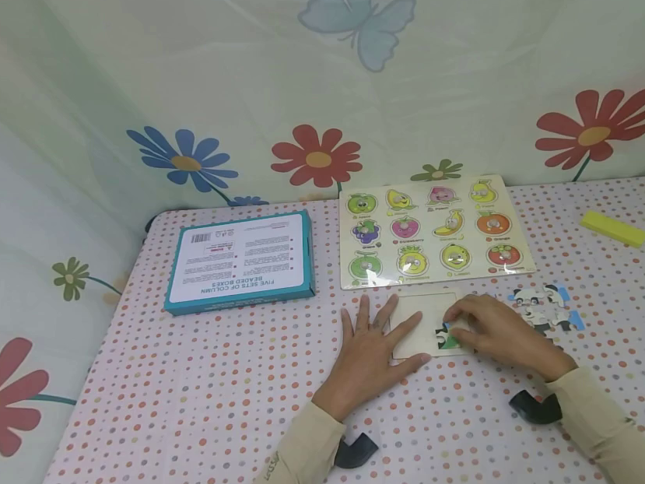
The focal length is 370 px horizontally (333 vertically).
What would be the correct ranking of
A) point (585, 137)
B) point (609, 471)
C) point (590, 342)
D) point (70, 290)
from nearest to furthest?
point (609, 471) → point (590, 342) → point (585, 137) → point (70, 290)

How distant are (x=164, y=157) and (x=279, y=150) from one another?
0.597 feet

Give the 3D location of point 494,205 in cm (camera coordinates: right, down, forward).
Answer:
(29.2, -6.8, 59.9)

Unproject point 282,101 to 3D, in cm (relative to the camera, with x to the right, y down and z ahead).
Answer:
(-5.2, -21.1, 51.5)

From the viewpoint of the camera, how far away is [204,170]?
64.1 cm

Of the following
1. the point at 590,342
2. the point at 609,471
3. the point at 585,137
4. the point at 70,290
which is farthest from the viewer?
the point at 70,290

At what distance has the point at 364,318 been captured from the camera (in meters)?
0.522

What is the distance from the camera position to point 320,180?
66.7 cm

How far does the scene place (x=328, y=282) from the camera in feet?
1.950

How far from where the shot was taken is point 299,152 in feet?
1.981

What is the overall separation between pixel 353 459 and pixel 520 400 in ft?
0.694

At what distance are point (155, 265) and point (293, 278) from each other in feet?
0.907

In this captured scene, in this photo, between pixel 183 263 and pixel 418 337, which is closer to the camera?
pixel 418 337

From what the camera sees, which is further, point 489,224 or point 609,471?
point 489,224

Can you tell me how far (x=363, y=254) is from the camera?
0.604 m

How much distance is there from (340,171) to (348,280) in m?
0.213

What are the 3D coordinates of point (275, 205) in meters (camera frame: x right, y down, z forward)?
(-0.087, -0.078, 0.725)

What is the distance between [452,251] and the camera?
563mm

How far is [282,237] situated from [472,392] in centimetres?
38.1

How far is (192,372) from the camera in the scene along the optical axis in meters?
0.560

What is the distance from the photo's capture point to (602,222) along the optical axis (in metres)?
0.540

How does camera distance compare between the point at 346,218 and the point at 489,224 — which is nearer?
the point at 489,224

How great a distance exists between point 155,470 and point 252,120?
0.521 meters
